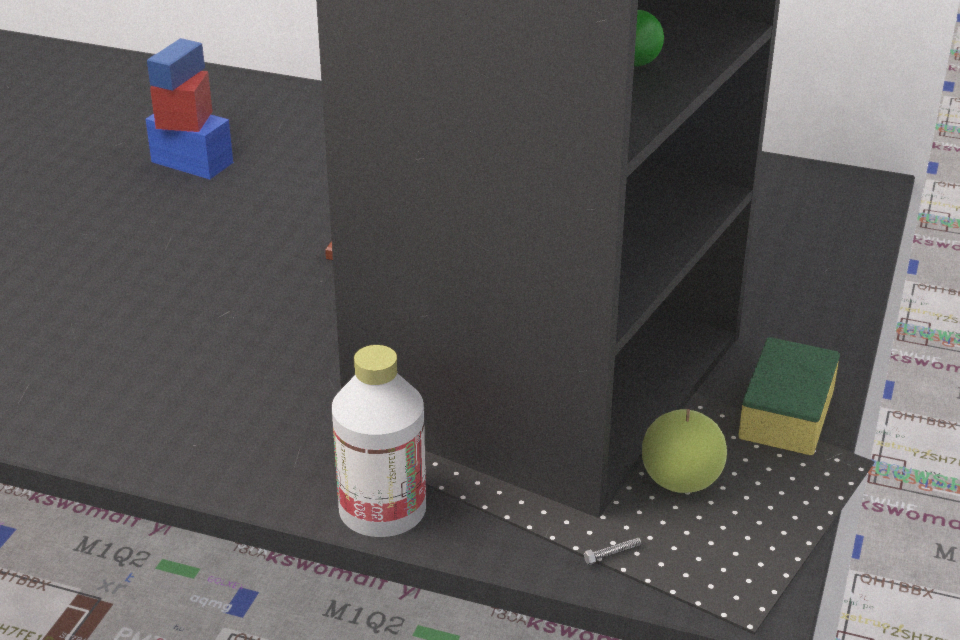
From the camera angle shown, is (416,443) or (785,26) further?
(785,26)

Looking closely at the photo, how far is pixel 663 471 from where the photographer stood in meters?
1.138

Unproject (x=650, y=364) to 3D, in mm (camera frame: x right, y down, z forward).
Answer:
(144, 38, 1283)

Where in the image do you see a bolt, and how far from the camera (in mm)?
(610, 550), 1104 mm

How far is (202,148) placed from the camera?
1.545 meters

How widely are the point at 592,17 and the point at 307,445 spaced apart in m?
0.456

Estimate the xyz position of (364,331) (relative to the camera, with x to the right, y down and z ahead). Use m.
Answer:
(-0.089, 0.009, 1.172)

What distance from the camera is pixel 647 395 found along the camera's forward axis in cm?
124.8

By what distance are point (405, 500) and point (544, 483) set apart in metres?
0.110

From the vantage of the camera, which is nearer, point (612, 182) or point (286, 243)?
point (612, 182)

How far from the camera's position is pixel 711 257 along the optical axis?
4.241 ft

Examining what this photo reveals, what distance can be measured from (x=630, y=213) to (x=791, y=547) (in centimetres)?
28.8

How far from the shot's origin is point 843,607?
210.0 cm

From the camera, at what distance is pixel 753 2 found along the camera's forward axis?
115.3 cm

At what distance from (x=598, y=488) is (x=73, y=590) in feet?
4.004

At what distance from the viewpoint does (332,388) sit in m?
1.276

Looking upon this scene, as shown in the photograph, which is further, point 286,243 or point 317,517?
point 286,243

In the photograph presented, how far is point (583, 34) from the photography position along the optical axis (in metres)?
0.934
